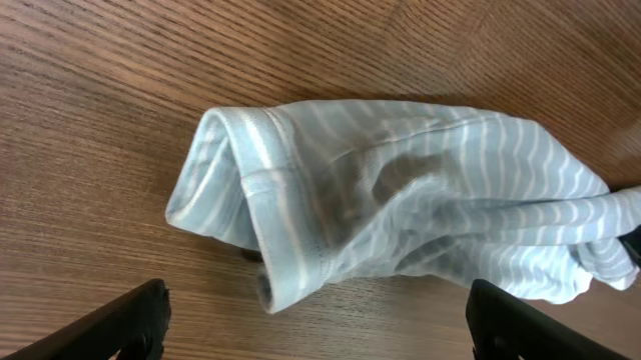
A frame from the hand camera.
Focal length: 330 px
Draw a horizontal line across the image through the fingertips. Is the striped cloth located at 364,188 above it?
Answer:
yes
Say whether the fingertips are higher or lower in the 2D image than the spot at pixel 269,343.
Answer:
higher
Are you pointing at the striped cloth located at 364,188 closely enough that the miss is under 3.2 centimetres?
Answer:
yes
